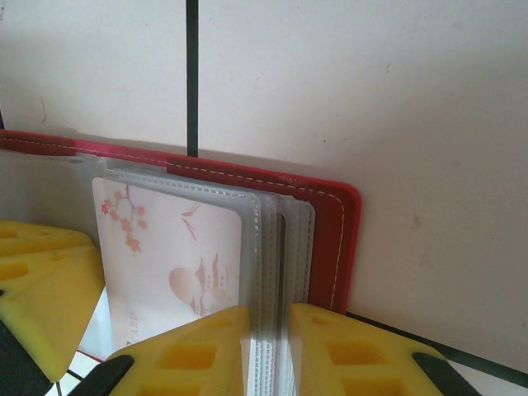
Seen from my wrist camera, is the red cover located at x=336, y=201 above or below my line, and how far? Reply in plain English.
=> 36 millimeters up in the wrist view.
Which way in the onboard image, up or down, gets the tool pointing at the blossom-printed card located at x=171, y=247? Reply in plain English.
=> Up.
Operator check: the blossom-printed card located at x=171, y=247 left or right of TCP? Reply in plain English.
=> For the blossom-printed card located at x=171, y=247, it's left.
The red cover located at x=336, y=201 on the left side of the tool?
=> No
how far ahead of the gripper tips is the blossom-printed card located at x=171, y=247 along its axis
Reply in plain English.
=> Approx. 13 millimeters.
